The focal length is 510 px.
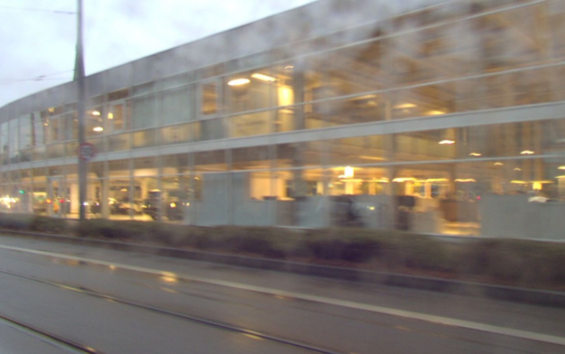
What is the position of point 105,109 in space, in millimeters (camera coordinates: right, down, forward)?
(-8331, -3073, 24276)

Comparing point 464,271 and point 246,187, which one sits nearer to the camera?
point 464,271

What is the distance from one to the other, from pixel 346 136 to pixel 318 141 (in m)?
1.04

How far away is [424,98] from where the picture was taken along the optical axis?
2500 centimetres

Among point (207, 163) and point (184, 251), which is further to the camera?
point (207, 163)

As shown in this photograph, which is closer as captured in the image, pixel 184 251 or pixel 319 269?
pixel 319 269

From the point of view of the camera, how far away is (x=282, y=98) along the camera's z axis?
20.7m

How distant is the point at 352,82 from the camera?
20.5 m

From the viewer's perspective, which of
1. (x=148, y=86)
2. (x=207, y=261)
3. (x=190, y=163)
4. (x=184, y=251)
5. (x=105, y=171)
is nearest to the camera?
(x=207, y=261)

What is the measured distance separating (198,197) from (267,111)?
20.6ft

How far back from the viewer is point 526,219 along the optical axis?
12.5 metres

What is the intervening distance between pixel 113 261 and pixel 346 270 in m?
5.77

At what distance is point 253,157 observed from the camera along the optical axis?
19.2 m

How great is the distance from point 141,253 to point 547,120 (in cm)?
1015

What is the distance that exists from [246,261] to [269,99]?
1062 cm

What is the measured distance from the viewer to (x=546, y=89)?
25.3m

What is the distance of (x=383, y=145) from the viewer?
14.2m

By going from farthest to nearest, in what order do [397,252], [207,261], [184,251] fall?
[184,251] > [207,261] > [397,252]

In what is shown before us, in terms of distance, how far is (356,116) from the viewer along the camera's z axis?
94.1 ft

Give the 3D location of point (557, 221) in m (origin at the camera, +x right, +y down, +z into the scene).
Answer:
(6.51, 1.02, 12.05)

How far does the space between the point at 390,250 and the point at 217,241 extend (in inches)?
174

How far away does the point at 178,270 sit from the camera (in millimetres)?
10283

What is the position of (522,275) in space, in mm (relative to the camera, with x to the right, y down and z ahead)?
(3485, 1390, 7382)
